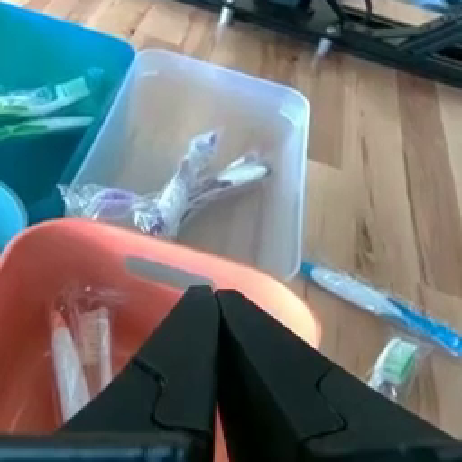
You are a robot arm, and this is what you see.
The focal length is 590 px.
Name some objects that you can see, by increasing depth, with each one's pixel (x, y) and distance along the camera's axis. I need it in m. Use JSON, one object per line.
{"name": "green toothbrush", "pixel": [397, 361], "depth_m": 0.341}
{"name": "clear plastic bin", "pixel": [166, 98], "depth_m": 0.439}

